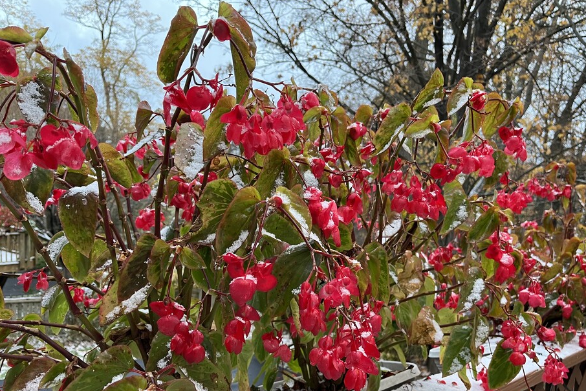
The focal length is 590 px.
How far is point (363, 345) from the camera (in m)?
0.739
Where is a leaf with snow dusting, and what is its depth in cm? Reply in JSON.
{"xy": [97, 376], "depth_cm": 74.3}
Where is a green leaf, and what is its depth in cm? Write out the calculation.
Location: (242, 46)
Edges: (229, 4), (240, 100)
Apparent size = √((240 − 229)² + (100 − 4)²) = 97 px
True size ≈ 11.3 cm
Distance from the camera = focal length × true size / apparent size = 590 × 11.3 / 97 = 68.7 cm
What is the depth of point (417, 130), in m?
0.936
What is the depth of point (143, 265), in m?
0.752
